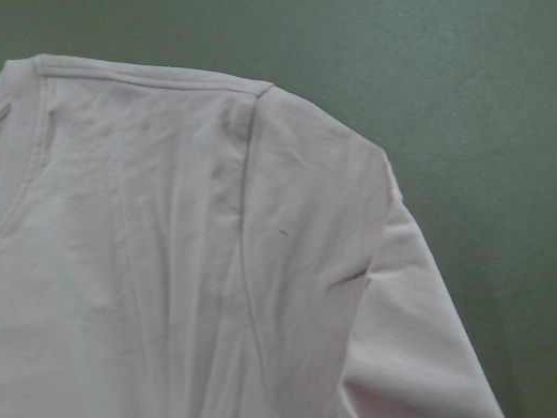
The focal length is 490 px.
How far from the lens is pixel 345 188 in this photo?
0.695ft

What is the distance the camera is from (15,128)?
270 mm

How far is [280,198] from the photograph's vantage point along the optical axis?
0.716ft

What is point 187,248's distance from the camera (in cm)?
22.4

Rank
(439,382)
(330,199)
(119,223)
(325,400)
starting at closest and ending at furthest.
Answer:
(439,382)
(325,400)
(330,199)
(119,223)

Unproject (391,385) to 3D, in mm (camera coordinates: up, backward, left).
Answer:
(-60, -166, -39)

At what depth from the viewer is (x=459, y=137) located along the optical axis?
0.205 metres

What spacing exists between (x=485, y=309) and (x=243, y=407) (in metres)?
0.103

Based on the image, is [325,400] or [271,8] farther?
[271,8]

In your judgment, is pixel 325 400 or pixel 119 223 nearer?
pixel 325 400

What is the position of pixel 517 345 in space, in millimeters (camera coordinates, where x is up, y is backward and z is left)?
(-51, -180, -89)

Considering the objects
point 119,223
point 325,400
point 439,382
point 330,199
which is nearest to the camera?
point 439,382

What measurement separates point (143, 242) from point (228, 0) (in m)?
0.129

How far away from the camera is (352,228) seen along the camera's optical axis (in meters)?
0.206

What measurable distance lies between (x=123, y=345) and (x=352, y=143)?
5.31 inches

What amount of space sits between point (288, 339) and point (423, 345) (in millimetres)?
57

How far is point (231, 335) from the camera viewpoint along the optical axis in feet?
0.681

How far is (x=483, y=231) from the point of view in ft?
0.633

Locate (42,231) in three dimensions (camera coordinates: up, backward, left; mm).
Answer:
(-11, -249, 117)

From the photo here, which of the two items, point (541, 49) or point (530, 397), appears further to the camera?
point (541, 49)

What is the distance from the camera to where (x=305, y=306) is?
202 mm

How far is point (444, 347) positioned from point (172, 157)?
149mm

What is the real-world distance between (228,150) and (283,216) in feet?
0.142
